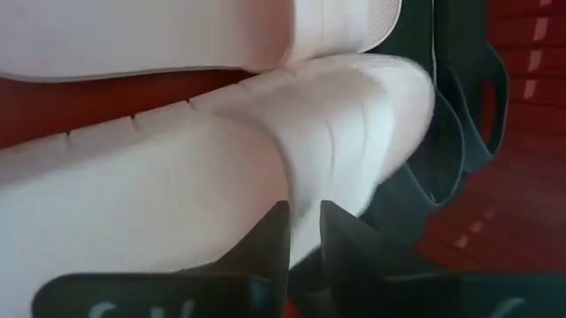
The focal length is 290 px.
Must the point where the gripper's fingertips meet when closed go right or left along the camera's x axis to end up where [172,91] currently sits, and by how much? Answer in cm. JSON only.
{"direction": "left", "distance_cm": 7.3}

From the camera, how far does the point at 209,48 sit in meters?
0.153

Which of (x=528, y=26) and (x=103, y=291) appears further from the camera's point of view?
(x=528, y=26)

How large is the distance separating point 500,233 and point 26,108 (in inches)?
18.22

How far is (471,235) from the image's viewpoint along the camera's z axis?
35.9 centimetres

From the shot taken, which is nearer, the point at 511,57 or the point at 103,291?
the point at 103,291

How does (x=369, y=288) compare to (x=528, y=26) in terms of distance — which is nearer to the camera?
(x=369, y=288)

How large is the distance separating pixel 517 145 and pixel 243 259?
0.418 meters

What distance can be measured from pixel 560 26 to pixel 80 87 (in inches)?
15.53

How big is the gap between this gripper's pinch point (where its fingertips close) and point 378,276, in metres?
0.053

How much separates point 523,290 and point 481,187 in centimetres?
44.2

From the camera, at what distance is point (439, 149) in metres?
0.273

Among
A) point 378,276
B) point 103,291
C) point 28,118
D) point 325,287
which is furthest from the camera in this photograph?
point 325,287

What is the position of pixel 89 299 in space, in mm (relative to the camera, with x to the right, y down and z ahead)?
(-24, 17, 35)

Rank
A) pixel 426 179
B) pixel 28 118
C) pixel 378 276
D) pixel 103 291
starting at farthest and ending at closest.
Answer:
pixel 426 179
pixel 28 118
pixel 378 276
pixel 103 291

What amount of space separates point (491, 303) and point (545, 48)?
14.42 inches

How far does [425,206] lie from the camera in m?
0.285

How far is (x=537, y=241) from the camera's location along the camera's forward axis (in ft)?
1.083

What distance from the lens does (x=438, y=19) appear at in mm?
256

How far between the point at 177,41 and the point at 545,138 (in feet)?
1.313

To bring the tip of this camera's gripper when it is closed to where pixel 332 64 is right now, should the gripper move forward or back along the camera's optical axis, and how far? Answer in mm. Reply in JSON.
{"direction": "forward", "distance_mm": 54}

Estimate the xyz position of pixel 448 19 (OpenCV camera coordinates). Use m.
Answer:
(0.148, -0.125, 0.250)

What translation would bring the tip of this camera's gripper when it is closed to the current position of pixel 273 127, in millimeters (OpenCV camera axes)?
(-14, -33, 15)

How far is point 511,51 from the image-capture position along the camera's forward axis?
0.302 m

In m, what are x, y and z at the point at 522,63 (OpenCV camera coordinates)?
(0.257, -0.105, 0.302)

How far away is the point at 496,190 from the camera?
38.5 centimetres

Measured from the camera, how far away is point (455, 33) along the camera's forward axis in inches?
10.21
